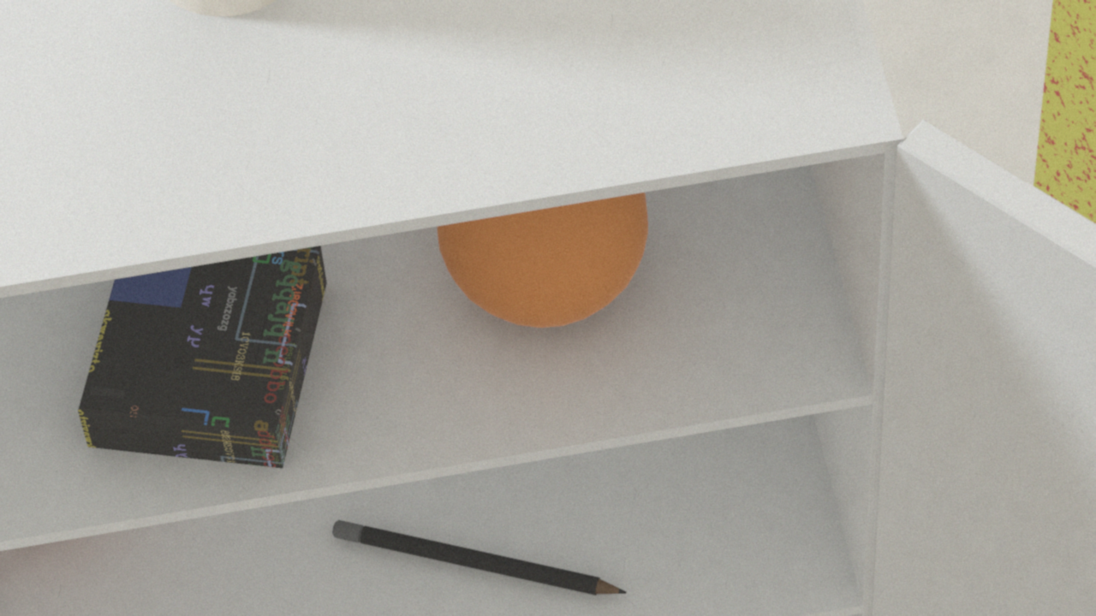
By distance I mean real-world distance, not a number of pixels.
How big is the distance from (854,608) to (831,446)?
0.064 metres

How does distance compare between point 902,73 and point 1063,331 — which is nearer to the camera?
point 1063,331

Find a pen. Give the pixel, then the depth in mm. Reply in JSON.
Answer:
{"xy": [473, 559], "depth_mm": 1414}

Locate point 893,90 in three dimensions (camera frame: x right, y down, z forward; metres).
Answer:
(0.270, -0.171, 2.839)

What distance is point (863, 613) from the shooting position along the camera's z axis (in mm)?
1406

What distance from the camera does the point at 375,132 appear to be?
1.177 m

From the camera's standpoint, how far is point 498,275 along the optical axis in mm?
1262

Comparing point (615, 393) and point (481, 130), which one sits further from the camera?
point (615, 393)

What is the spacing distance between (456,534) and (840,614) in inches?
6.06

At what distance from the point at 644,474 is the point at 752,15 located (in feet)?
0.965

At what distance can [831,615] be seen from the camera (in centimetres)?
140.4

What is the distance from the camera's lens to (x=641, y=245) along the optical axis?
1.280m

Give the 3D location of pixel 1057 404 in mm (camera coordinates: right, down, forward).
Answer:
(169, 32, 1204)

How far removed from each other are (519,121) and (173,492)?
20.0 cm

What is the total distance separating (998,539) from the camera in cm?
129.5

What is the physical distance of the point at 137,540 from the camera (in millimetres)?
1434

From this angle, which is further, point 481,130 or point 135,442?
point 135,442

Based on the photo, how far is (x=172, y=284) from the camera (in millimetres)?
1295
